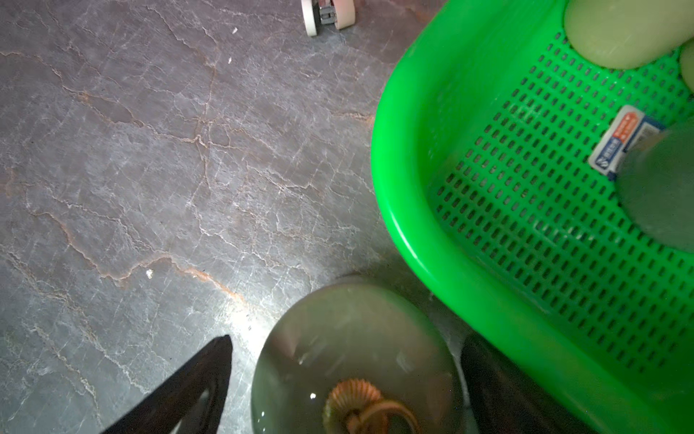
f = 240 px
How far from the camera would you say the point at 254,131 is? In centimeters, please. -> 20.9
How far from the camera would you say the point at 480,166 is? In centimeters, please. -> 18.4
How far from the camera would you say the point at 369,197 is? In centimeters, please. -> 19.1
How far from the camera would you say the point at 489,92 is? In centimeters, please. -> 18.4
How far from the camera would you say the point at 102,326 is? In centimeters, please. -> 19.2
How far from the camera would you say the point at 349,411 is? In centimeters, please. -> 7.9
